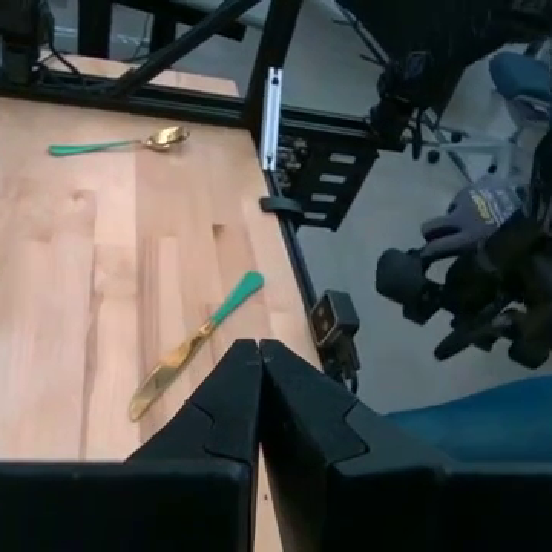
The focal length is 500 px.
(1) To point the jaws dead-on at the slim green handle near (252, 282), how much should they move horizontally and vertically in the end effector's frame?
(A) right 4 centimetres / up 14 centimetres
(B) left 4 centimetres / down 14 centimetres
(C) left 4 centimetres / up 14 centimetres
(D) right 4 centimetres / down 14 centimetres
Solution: (D) right 4 centimetres / down 14 centimetres
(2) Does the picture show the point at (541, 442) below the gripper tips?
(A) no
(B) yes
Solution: (B) yes
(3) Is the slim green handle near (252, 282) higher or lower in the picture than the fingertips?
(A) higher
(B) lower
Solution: (A) higher
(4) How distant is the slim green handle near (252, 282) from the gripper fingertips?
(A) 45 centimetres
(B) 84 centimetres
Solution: (A) 45 centimetres
